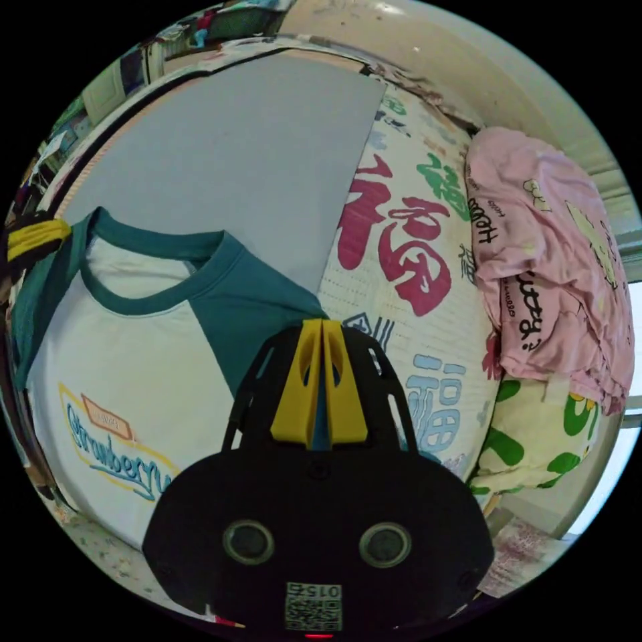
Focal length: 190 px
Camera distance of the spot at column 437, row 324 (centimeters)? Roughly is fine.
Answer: 23 cm
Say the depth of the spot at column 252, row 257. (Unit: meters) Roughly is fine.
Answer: 0.16 m
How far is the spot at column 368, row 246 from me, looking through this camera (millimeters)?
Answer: 203 mm
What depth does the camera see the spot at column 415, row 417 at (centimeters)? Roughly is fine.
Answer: 21 cm
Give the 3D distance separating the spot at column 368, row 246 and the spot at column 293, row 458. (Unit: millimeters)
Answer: 215 mm
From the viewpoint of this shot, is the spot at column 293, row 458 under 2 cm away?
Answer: no
